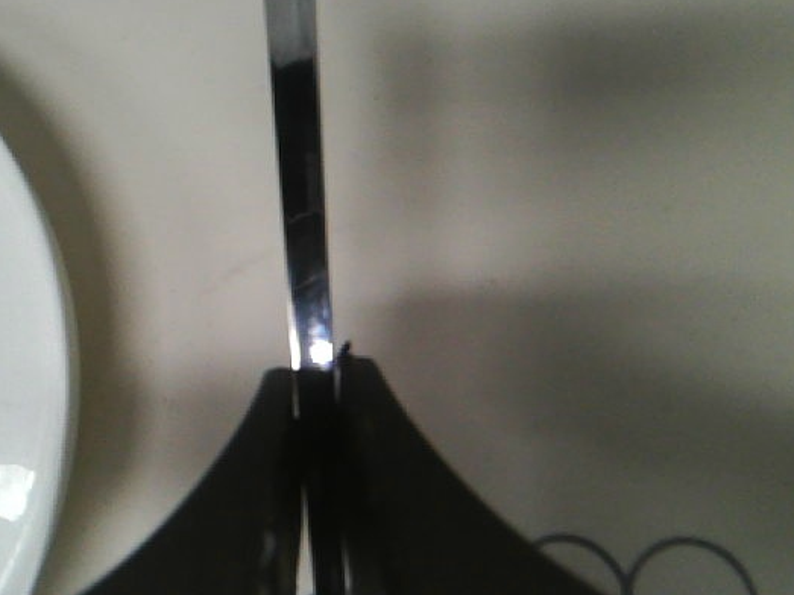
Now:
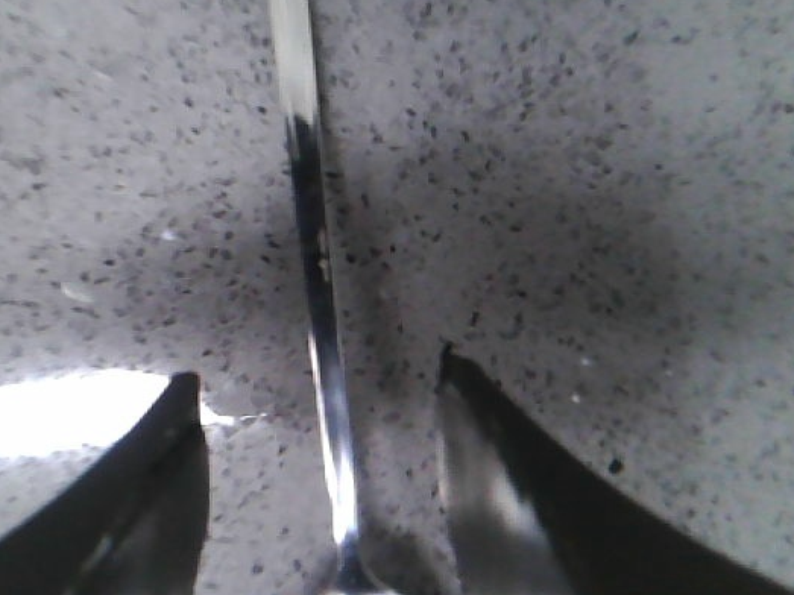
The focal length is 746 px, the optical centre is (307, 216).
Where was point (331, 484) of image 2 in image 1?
out of view
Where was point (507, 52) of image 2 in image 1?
out of view
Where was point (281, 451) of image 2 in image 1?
out of view
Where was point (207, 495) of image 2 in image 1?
on the gripper
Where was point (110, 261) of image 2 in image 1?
out of view
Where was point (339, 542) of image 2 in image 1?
out of view
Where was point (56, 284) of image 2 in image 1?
out of view
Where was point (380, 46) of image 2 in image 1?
out of view
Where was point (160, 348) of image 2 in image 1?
out of view
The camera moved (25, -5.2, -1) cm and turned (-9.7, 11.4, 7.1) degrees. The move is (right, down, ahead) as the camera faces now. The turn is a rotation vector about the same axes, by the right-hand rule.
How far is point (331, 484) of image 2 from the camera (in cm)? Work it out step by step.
Match in image 1: out of view, so can't triangulate
Estimated depth ≈ 16.7 cm
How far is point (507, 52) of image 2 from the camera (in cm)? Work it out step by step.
Match in image 1: out of view, so can't triangulate
Estimated depth ≈ 16.5 cm
